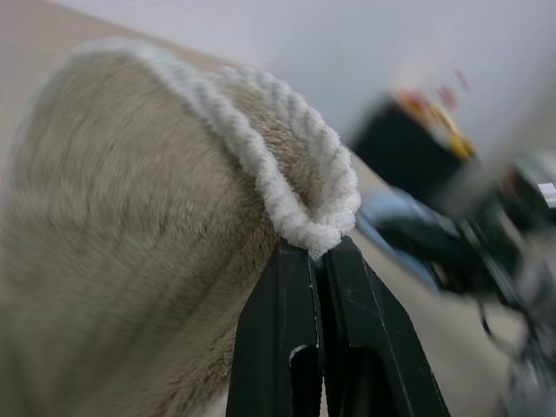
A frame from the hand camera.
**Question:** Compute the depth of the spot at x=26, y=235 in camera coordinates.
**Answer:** 111 millimeters

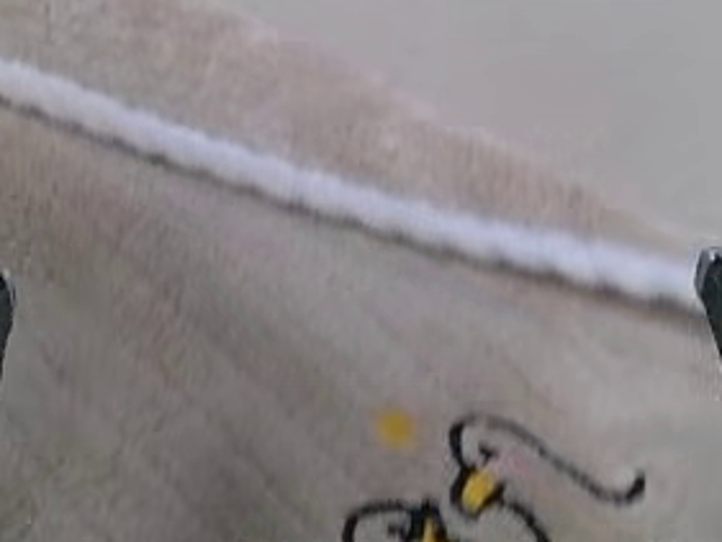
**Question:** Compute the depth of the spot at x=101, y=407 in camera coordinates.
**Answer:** 160 millimeters

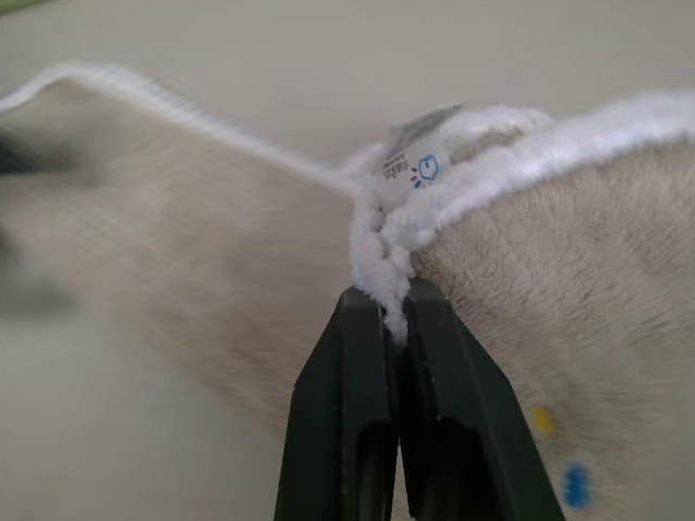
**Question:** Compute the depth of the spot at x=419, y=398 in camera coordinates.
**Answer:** 65 millimeters

